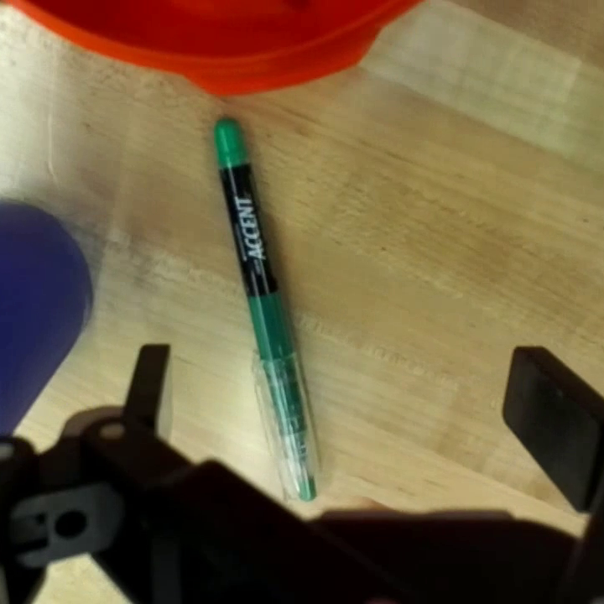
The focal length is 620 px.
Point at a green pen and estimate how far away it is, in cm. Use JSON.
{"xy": [255, 243], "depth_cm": 19.4}
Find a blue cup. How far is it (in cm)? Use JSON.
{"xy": [26, 259], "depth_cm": 16.8}
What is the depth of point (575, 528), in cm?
21.7
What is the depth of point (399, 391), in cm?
21.2
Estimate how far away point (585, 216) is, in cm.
19.2
